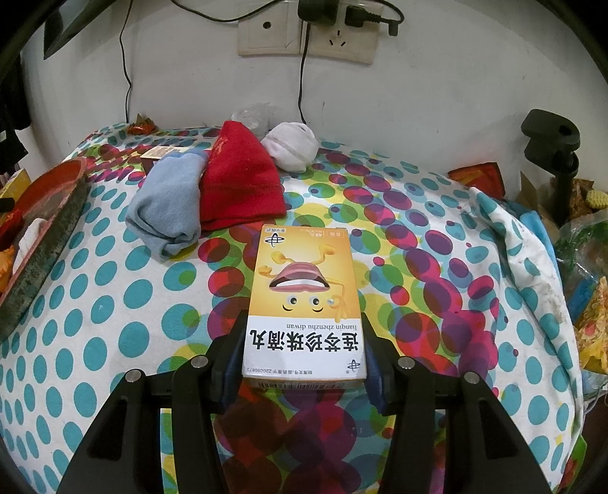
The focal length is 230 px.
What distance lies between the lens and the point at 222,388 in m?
0.066

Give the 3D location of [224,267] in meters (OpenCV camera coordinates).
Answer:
(-0.052, 0.006, 0.147)

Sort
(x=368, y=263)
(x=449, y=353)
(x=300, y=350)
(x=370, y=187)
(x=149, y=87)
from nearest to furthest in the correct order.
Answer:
(x=300, y=350), (x=449, y=353), (x=368, y=263), (x=370, y=187), (x=149, y=87)

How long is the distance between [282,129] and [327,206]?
0.089 metres

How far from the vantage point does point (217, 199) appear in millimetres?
160

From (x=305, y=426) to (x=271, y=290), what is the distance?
6.9 centimetres

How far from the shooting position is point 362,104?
228mm

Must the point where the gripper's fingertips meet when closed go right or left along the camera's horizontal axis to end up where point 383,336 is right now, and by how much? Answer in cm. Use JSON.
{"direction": "right", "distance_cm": 4.5}

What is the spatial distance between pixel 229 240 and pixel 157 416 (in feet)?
0.411

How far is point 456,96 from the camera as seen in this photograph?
175 mm

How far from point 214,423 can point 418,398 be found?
93mm

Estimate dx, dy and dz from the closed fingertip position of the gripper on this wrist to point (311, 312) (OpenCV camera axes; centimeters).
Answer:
(0.2, -1.3, -3.1)

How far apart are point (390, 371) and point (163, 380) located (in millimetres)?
83

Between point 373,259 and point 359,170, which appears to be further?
point 359,170

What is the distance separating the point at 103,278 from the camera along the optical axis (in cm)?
13.2

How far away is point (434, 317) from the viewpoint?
0.130 meters

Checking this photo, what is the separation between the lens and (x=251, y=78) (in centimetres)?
23.3

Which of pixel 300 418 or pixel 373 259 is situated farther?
pixel 373 259

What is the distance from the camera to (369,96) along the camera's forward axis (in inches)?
8.58

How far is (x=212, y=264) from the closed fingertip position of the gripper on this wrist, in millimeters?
72

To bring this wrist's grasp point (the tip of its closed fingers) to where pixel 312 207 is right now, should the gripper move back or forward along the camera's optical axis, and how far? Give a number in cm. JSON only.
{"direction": "forward", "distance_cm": 6.0}

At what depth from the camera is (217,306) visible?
129 millimetres

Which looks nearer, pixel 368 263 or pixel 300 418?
pixel 300 418

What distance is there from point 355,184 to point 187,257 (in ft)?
0.535

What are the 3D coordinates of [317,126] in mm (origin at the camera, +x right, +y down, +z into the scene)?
(18, -170, 268)

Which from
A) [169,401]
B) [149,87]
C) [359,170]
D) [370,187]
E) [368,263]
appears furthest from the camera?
[149,87]

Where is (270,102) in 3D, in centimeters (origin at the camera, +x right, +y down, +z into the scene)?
(-4.2, -20.4, 25.7)
